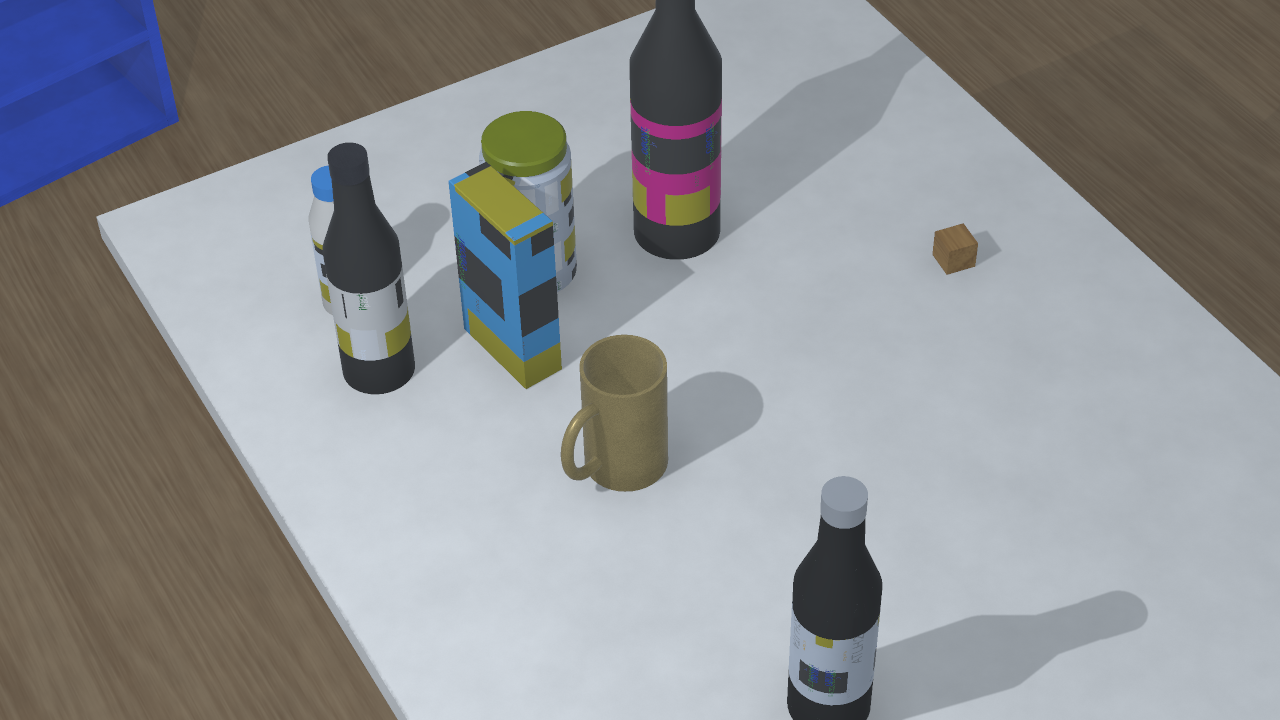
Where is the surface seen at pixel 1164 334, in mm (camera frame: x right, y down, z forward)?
(436, -21, 1830)

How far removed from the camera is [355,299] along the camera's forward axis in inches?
67.74

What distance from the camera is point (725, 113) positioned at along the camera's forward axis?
2.039 meters

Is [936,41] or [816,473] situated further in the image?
[936,41]

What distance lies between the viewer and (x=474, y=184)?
1.724m

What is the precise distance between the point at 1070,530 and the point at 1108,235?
340 millimetres

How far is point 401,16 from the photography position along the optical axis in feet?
10.918

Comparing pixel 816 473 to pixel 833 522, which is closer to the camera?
pixel 833 522

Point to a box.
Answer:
(506, 274)

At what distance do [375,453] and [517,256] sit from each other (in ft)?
0.665

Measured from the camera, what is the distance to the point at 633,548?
1682 millimetres

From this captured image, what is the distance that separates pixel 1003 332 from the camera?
183.5 centimetres

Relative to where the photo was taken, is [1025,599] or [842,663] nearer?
[842,663]

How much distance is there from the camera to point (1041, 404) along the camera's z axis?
5.833 ft

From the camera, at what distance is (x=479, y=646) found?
63.78 inches

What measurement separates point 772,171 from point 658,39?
0.858ft

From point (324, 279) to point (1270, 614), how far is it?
800 mm

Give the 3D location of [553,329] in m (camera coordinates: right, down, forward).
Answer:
(-0.070, -0.025, 1.775)
